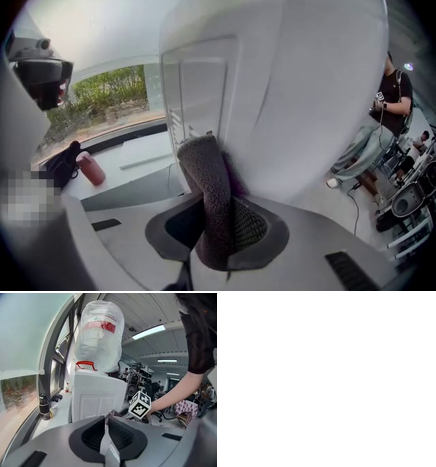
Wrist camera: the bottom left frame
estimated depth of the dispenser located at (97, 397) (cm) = 24
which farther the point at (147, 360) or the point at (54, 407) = point at (147, 360)
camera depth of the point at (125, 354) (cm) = 382
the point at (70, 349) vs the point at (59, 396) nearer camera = point at (59, 396)
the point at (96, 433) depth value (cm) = 7
